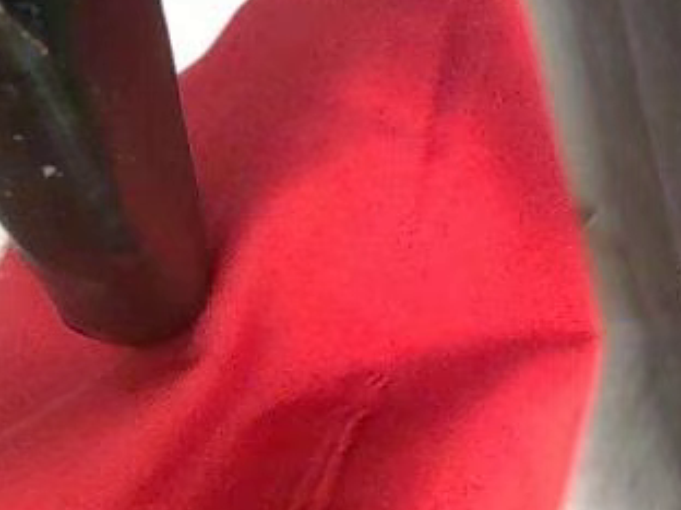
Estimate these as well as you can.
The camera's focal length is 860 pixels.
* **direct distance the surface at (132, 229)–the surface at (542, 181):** 5 cm
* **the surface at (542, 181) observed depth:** 11 cm
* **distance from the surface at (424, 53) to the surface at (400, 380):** 4 cm
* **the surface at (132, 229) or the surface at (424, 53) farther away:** The surface at (424, 53)
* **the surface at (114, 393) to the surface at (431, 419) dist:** 3 cm
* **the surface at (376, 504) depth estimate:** 8 cm
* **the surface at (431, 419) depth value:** 9 cm
